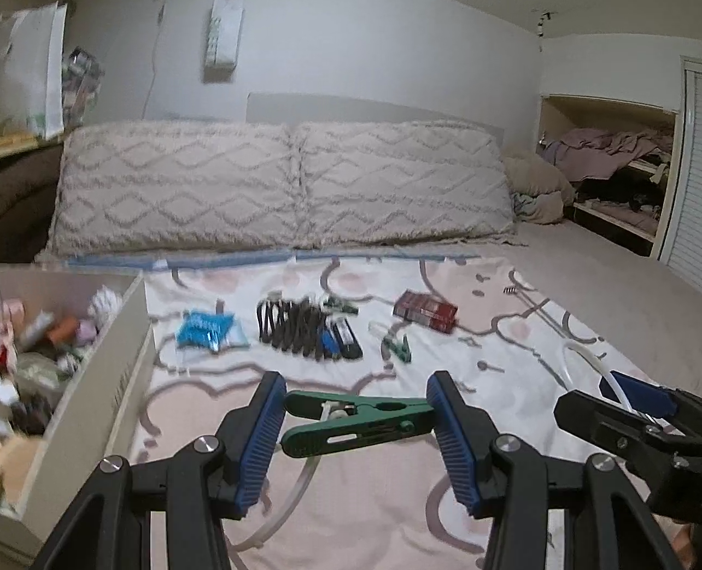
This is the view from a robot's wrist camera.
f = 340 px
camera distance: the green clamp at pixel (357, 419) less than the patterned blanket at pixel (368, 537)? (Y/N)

Y

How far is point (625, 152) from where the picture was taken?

~98.8 centimetres

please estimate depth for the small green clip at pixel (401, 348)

~41.8 centimetres

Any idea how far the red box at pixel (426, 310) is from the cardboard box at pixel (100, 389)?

~41.6 centimetres

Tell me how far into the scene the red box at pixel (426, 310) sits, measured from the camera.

~47.9 centimetres

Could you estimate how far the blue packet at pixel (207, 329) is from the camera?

~39.8 centimetres

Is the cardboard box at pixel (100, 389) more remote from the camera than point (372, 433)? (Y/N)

Y

